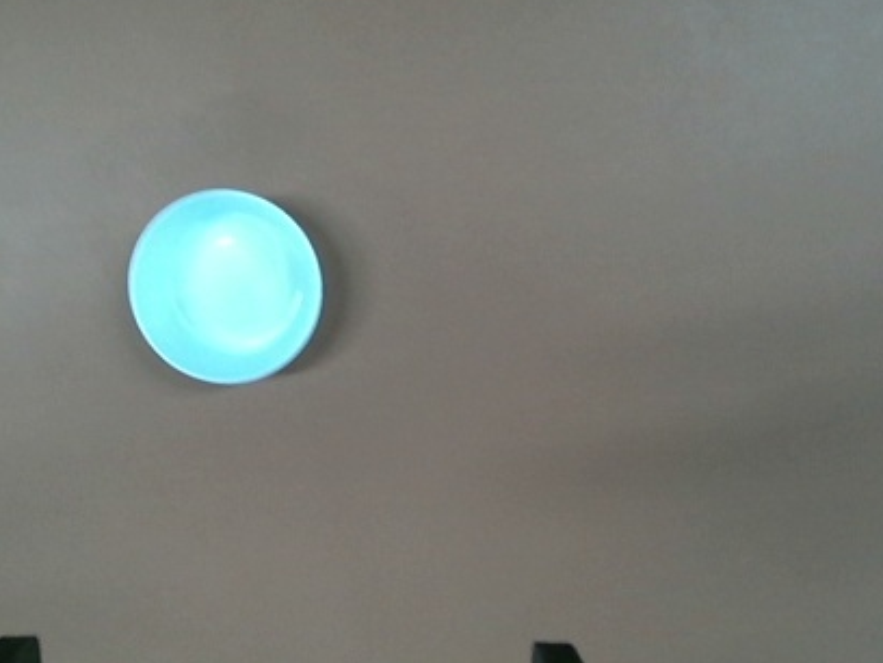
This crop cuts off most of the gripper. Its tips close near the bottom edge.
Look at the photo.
Operator: How much does the wrist need to advance for the fingertips to be even with the blue bowl @ (226, 289) in m? Digits only.
Robot: 0.408
Operator: Which way must you shift to be aligned with the blue bowl @ (226, 289): left or right?
Robot: left
